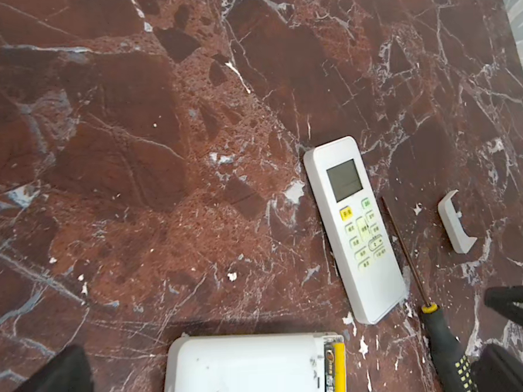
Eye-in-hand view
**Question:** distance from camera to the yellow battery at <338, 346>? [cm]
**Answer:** 27.3

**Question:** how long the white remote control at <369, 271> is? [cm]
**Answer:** 13.1

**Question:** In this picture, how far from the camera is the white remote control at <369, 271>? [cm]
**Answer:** 30.4

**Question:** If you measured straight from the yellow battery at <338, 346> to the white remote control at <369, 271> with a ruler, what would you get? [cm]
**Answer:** 5.8

